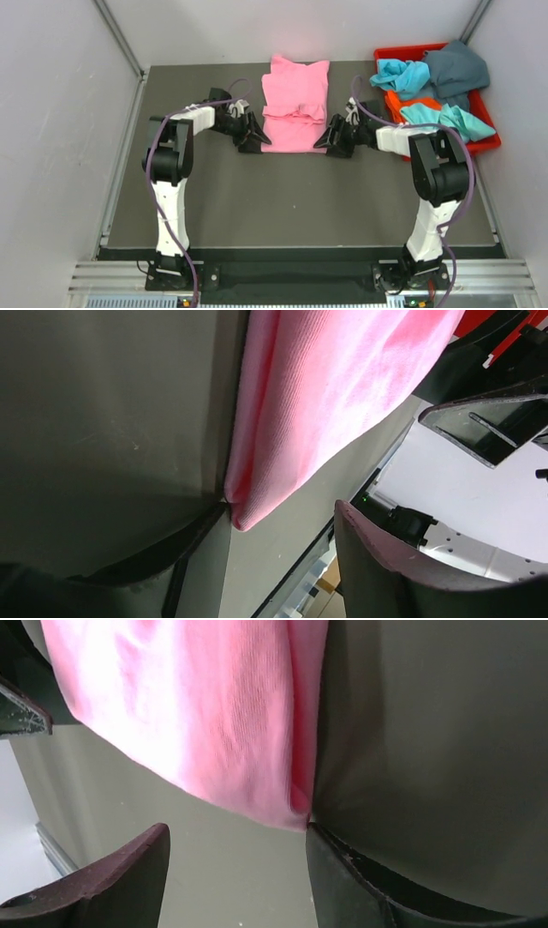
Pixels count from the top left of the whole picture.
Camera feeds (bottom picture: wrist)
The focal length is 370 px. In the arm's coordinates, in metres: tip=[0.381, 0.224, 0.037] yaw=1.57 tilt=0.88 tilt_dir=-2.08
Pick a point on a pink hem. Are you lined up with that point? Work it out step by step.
Pink hem: pixel (266, 794)
Spot straight below the gripper: (276, 808)
Gap right in the image ≈ 0.018 m (measured in the arm's xy plane; from this camera angle, the point appears left of the landing spot)
Gap up in the image ≈ 0.024 m
Image right, in the arm's axes = (cos(yaw), sin(yaw)) = (cos(1.57), sin(1.57)) = (0.001, 1.000)
Image up, in the arm's axes = (-sin(yaw), cos(yaw)) = (-1.000, 0.001)
Move = gap right × image right + gap up × image up = 0.018 × (0.001, 1.000) + 0.024 × (-1.000, 0.001) = (-0.024, 0.018) m
New position = tip + move = (0.381, 0.224) + (-0.024, 0.018) = (0.357, 0.242) m
Length of the move = √((-0.024)² + 0.018²) = 0.030 m
Lined up (within 0.02 m)? 0.030 ≥ 0.02, so no
